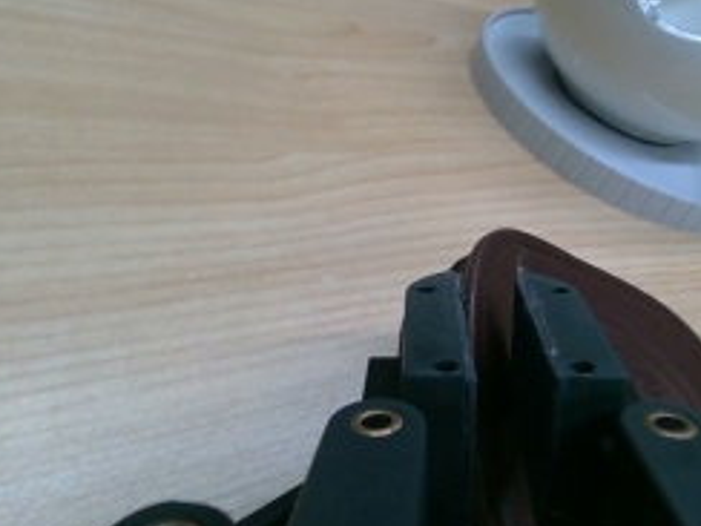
[INFO] 3D dist the surface at (305, 446) to the surface at (156, 136) (centimeters): 11
[INFO] farther of the surface at (455, 67) and the surface at (165, 70): surface at (455, 67)
[INFO] camera range to the surface at (395, 199) (centimeters): 22
[INFO] measured depth of the surface at (305, 446) (centimeters): 15
[INFO] viewer distance to the surface at (567, 145) (centimeters): 26
